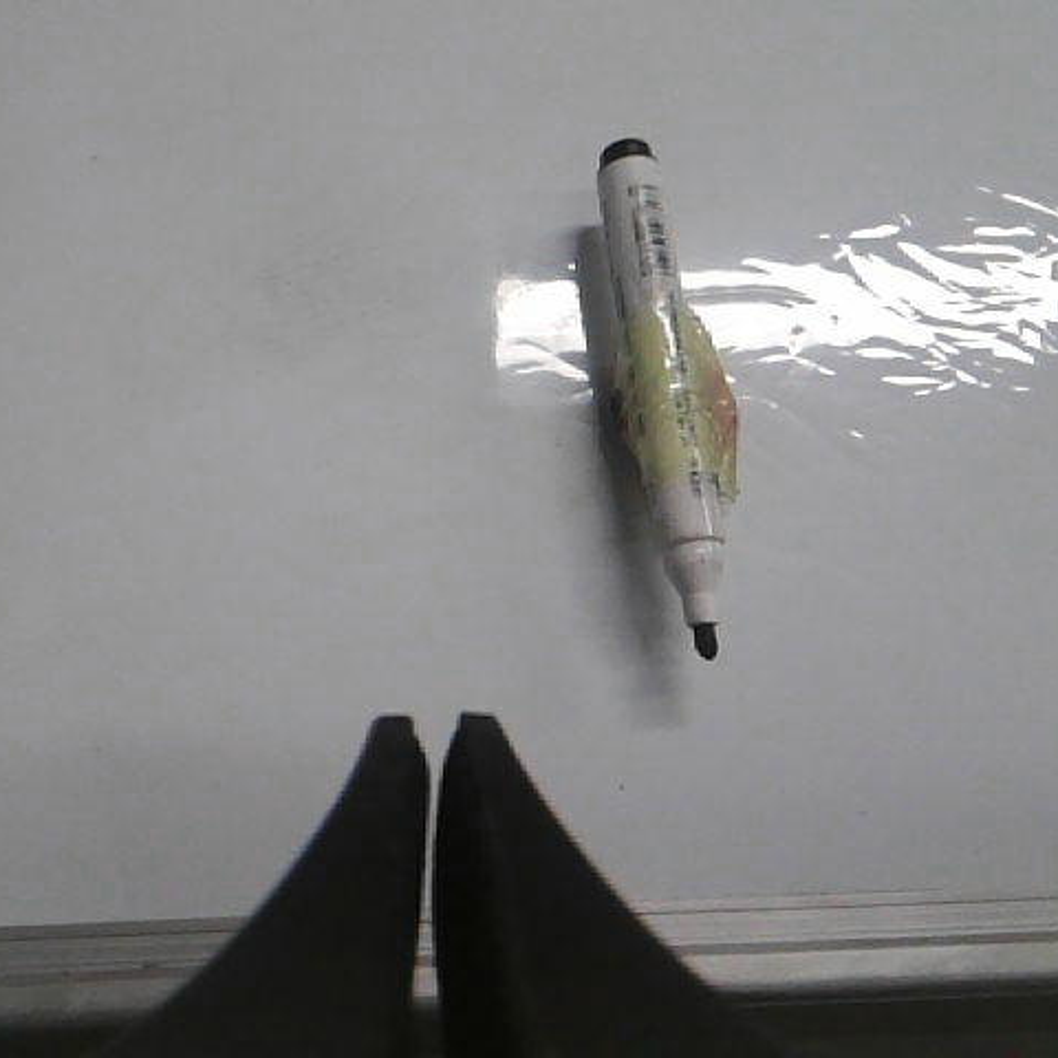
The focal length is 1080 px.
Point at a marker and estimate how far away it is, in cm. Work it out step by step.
Pixel: (668, 375)
Opposite edges: (619, 411), (728, 383)
Span in the image = sqrt((728 - 619)^2 + (411 - 383)^2) = 113 px
Real span ≈ 2.6 cm
Depth = focal length * real span / span in the image = 1080 * 2.6 / 113 = 24.8 cm
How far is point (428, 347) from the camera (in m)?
0.279
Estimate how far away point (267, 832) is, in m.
0.240
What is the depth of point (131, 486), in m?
0.264
